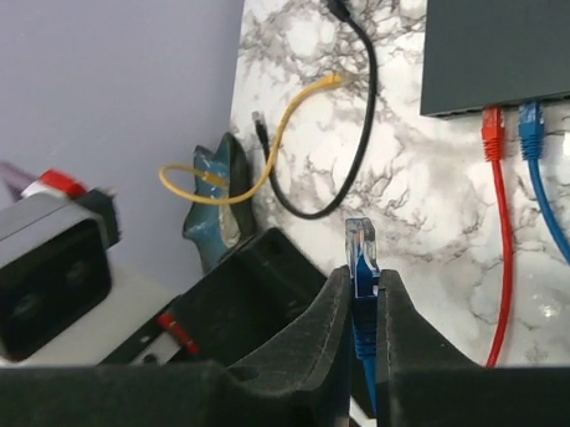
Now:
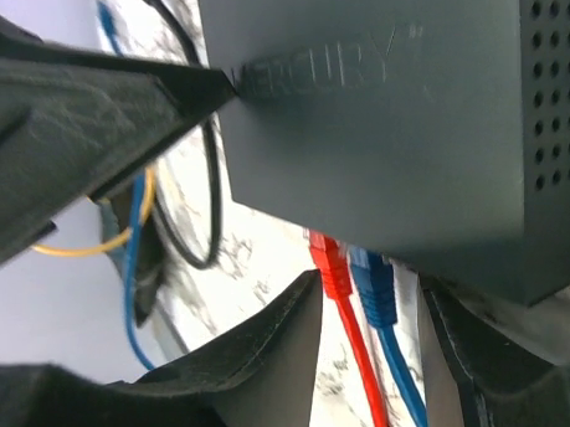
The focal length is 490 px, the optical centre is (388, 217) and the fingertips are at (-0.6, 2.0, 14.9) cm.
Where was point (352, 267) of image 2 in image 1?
[522, 123]
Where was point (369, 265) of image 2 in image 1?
[535, 117]
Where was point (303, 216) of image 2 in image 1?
[492, 96]
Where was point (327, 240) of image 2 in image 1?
[499, 114]
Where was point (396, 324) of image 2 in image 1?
[541, 158]
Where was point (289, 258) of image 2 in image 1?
[436, 167]
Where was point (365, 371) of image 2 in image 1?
[503, 212]
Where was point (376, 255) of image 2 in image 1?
[539, 110]
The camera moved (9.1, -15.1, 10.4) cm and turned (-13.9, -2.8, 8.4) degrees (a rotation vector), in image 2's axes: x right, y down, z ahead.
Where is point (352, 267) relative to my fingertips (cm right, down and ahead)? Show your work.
Match in image 1: (522, 123)
Lens distortion: small
Corrected for the turn = (522, 123) rotated by (13.9, 2.8, -8.4) degrees = (535, -34)
Disparity in y = -34 - 267 = -301 px
Pixels from centre = -34 - 217 = -251 px
Depth = (focal length * move down - pixels from centre * move ahead) / disparity = (490 * (-15.1) - (-251) * 10.4) / (-301) = (-7399 - (-2610.4)) / (-301) = -4788.6 / (-301) = 15.9 cm
Right of the camera = (x - centre x) * depth / focal length = (352 - 388) * 15.9 / 490 = -1.2 cm
Down from the camera = (y - centre y) * depth / focal length = (267 - 217) * 15.9 / 490 = 1.6 cm
From the fingertips = (right, down, depth) - fingertips = (-1.2, 1.6, 15.9) - (-0.6, 2.0, 14.9) = (-0.6, -0.4, 1.0) cm
Between the fingers? maybe
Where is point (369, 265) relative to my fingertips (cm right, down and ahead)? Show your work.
Match in image 1: (535, 117)
Lens distortion: small
Corrected for the turn = (535, 117) rotated by (13.9, 2.8, -8.4) degrees = (549, -44)
Disparity in y = -44 - 265 = -309 px
Pixels from centre = -44 - 217 = -261 px
Depth = (focal length * move down - pixels from centre * move ahead) / disparity = (490 * (-15.1) - (-261) * 10.4) / (-309) = (-7399 - (-2714.4)) / (-309) = -4684.6 / (-309) = 15.2 cm
Right of the camera = (x - centre x) * depth / focal length = (369 - 388) * 15.2 / 490 = -0.6 cm
Down from the camera = (y - centre y) * depth / focal length = (265 - 217) * 15.2 / 490 = 1.5 cm
From the fingertips = (right, down, depth) - fingertips = (-0.6, 1.5, 15.2) - (-0.6, 2.0, 14.9) = (0.0, -0.5, 0.3) cm
Between the fingers? maybe
